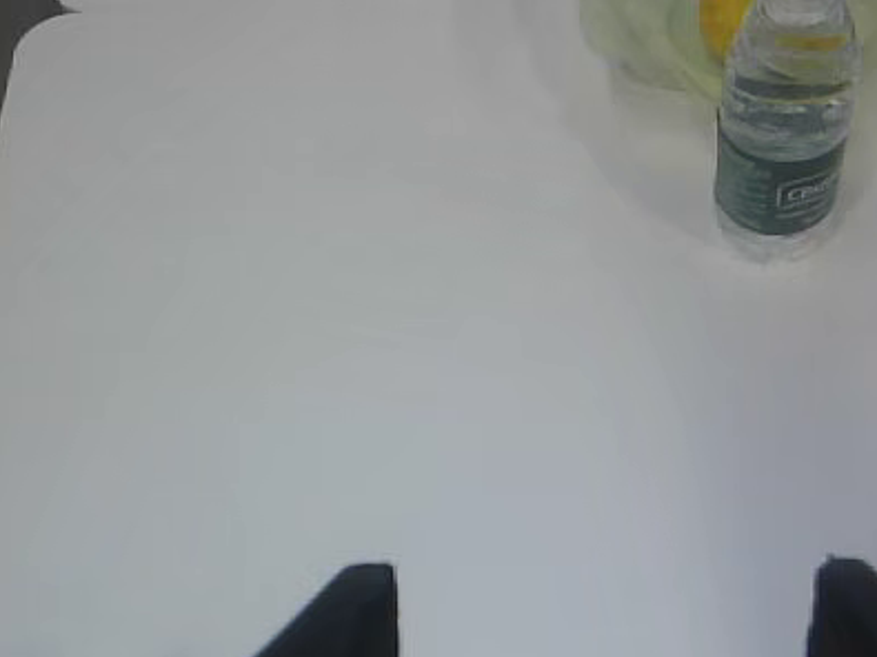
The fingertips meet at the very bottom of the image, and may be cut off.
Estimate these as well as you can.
Input: Tell me how far the end effector's fingertips are from the bottle.
(1) 790 millimeters
(2) 372 millimeters
Output: (2) 372 millimeters
